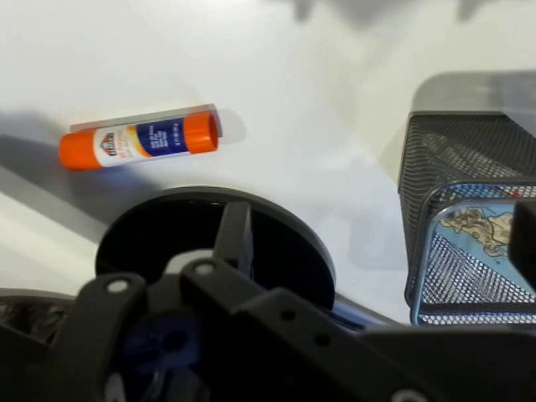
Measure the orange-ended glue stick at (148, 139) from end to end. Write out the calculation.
Real size ≈ 11.0 cm
Edge pixels: (58, 153), (217, 130)
Size in pixels = √((217 - 58)² + (153 - 130)²) = 161 px
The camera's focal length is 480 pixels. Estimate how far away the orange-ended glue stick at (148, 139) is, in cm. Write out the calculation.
Depth = focal length · real size / size in pixels = 480 · 11.0 / 161 = 32.8 cm
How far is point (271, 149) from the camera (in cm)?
35.3
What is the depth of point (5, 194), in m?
0.372
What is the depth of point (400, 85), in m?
0.327
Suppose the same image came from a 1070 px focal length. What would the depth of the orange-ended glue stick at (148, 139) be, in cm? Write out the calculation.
Depth = focal length · real size / size in pixels = 1070 · 11.0 / 161 = 73.1 cm
